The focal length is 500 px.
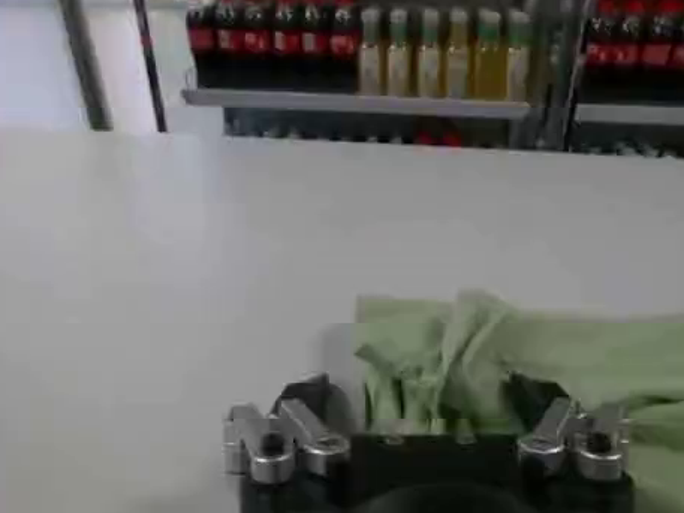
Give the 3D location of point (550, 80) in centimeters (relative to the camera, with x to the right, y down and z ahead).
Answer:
(48.0, -40.8, 110.5)

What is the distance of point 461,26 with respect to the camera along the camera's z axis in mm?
1189

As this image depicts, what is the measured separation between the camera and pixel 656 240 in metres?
0.368

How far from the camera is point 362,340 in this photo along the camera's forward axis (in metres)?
0.252

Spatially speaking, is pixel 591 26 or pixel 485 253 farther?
pixel 591 26

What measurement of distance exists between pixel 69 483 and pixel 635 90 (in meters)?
1.399

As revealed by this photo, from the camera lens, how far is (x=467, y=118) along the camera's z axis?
4.674 ft

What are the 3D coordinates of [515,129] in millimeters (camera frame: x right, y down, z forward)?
(485, -355, 1346)

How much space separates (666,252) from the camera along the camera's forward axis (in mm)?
350

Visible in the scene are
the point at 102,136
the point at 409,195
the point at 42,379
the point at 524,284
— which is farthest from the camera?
the point at 102,136

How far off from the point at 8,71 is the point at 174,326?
2.224 metres

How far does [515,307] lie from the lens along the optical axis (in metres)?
0.290

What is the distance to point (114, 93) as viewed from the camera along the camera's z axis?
79.05 inches

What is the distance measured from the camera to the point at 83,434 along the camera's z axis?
21.9cm

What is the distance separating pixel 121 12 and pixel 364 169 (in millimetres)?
1769

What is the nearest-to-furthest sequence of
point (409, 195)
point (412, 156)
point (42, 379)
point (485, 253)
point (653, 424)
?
1. point (653, 424)
2. point (42, 379)
3. point (485, 253)
4. point (409, 195)
5. point (412, 156)

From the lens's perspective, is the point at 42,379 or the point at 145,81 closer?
the point at 42,379

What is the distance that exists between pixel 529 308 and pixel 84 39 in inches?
83.13

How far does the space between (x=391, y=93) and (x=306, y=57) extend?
9.06 inches

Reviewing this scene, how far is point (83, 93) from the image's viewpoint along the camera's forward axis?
1982 mm

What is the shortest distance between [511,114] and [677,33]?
43.1 cm

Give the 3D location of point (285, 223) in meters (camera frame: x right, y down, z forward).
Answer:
(-0.044, -0.026, 0.401)

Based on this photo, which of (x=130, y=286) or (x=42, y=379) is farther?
(x=130, y=286)
